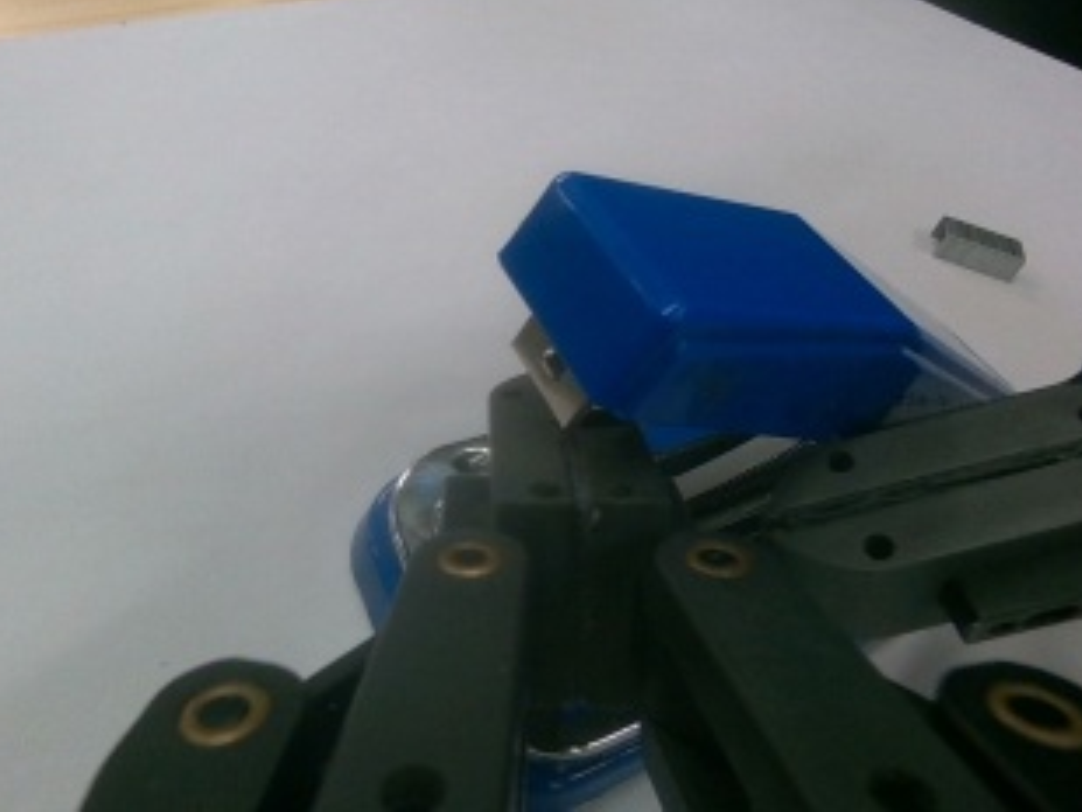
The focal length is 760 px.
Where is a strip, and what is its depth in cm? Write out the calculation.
Position in the image: (978, 246)
Edge pixels: (932, 232), (1024, 265)
Size in the image = sqrt((1024 - 932)^2 + (265 - 232)^2) = 98 px
Actual size ≈ 2.8 cm
Depth = focal length * actual size / size in the image = 760 * 2.8 / 98 = 21.7 cm
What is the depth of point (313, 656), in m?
0.117
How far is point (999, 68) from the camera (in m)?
0.380
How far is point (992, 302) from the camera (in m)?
0.225
